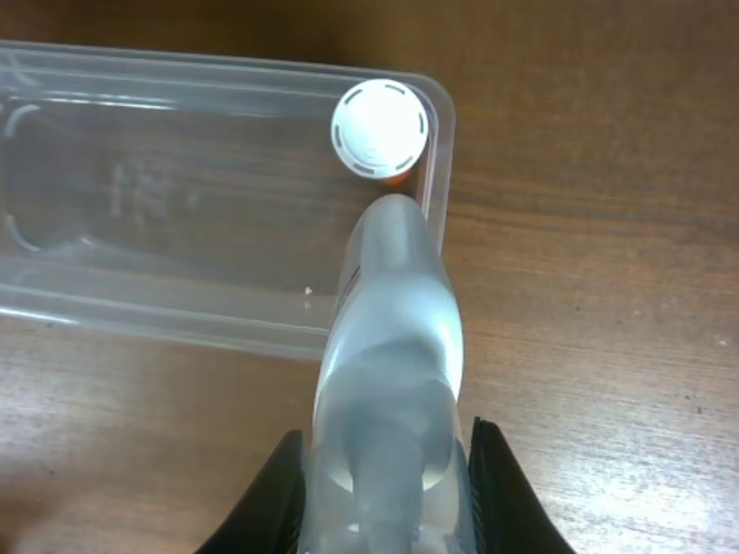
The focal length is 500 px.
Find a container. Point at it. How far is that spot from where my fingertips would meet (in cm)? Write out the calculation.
Where the fingertips would meet: pixel (357, 458), depth ≈ 9.5 cm
Container: pixel (114, 190), depth ≈ 34.3 cm
Ahead = object depth − fingertip depth = 34.3 − 9.5 = 24.8 cm
Right of the fingertips ≈ -16.8 cm
Down from the fingertips ≈ -9.4 cm
Distance = √(ahead² + right² + down²) = √(24.8² + (-16.8)² + (-9.4)²) = 31.4 cm
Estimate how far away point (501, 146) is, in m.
0.308
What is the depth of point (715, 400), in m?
0.315
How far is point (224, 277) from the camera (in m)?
0.343
